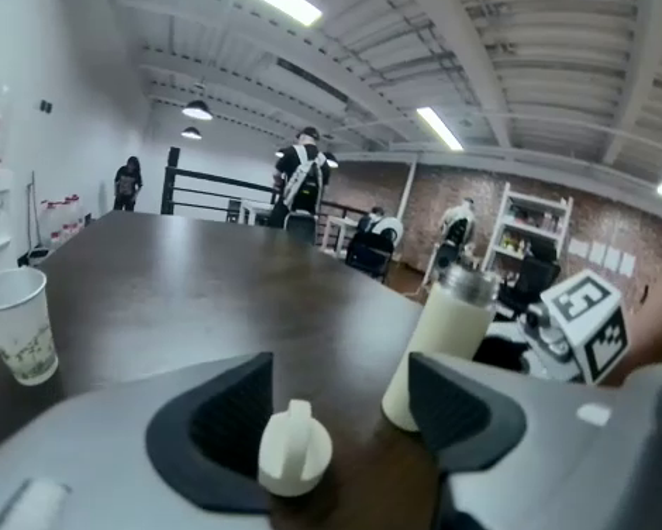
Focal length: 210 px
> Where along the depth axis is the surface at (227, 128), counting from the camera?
About 4.91 m
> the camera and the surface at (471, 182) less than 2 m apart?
No
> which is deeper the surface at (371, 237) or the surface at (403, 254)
The surface at (403, 254)
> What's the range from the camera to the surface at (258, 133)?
About 5.37 m
